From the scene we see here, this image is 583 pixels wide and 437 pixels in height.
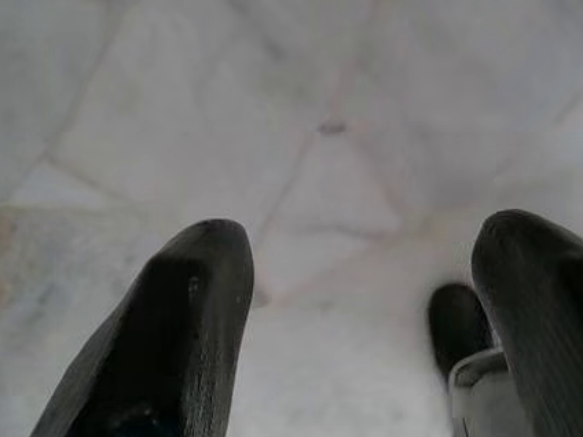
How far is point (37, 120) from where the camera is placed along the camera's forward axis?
85.0cm

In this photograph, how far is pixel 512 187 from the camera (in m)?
0.653

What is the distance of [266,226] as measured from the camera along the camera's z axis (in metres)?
0.716

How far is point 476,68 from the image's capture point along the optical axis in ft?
2.190

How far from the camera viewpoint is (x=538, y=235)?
3.35 inches

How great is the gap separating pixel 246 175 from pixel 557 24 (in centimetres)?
42.9

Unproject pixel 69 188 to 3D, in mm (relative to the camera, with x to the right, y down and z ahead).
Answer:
(-317, -42, 816)

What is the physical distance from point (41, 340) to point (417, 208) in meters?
0.545

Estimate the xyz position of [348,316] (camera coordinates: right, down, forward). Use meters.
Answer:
(0.071, 0.122, 0.689)

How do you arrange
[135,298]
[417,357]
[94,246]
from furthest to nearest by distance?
[94,246] > [417,357] > [135,298]

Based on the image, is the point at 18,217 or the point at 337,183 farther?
the point at 18,217

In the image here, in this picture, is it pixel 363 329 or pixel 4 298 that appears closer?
pixel 363 329

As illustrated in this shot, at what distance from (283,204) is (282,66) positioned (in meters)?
0.181

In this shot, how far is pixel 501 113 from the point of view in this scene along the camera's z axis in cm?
65.9

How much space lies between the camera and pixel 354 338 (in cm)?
68.7

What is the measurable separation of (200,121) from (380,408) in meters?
0.437

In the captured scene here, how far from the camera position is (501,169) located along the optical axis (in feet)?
2.153

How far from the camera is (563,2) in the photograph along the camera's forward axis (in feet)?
2.134

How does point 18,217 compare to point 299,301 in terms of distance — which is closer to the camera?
point 299,301

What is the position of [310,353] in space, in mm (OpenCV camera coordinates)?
(24, 169, 699)

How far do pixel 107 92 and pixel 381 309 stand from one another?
1.640ft

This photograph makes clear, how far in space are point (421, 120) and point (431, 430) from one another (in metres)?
0.376

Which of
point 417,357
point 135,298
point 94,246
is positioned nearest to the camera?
point 135,298
